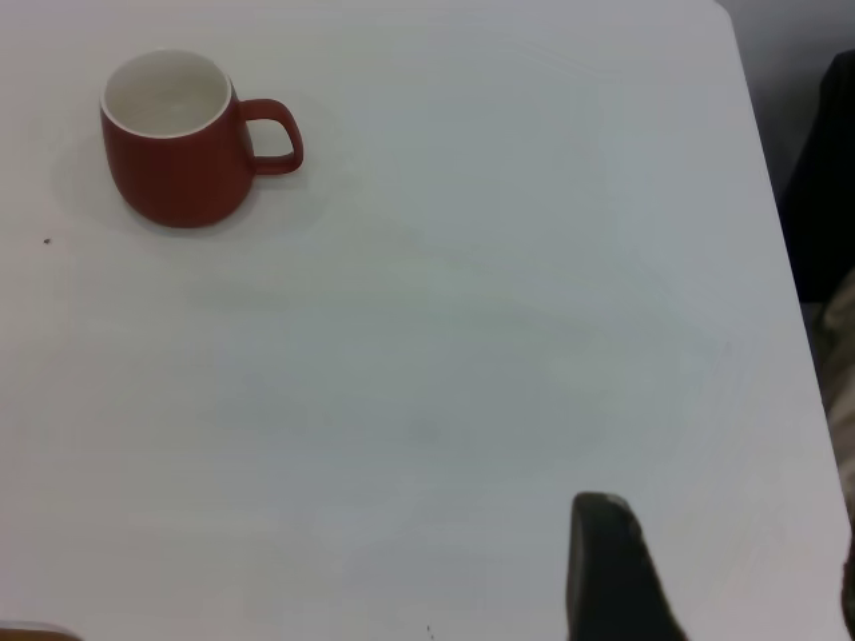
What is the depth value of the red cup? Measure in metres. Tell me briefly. 0.479 metres.
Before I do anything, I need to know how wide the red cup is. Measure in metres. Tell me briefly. 0.094 metres
